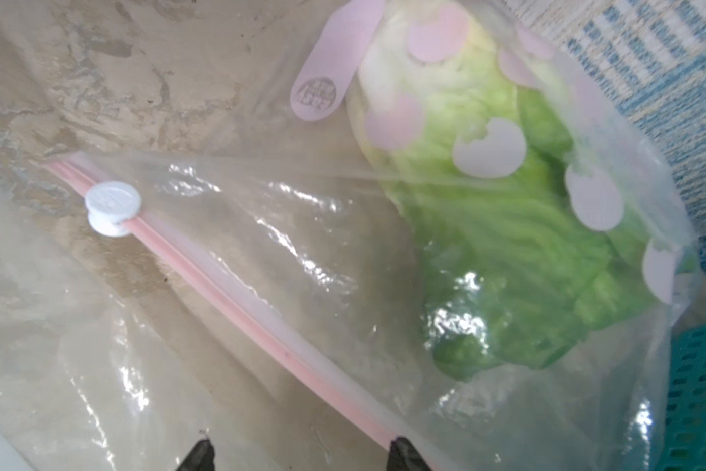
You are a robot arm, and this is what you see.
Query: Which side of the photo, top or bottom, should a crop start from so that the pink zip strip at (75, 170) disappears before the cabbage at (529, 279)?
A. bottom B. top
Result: B. top
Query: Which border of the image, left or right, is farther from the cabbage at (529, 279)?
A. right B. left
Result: B. left
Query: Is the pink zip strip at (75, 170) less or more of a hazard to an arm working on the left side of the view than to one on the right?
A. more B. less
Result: A. more
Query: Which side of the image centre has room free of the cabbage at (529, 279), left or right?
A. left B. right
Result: A. left
